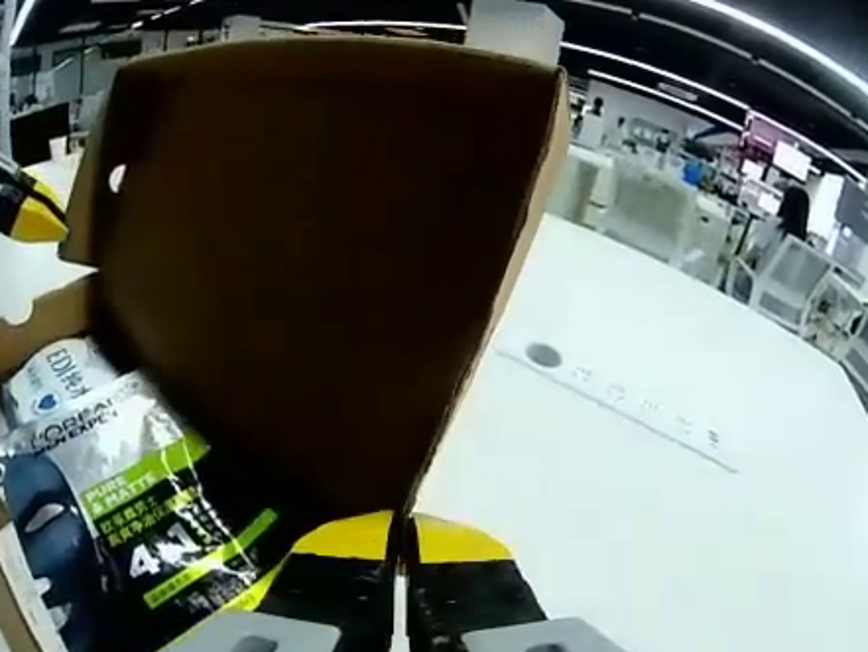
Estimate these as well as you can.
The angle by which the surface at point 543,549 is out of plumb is 90°.
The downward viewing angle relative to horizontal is 32°.
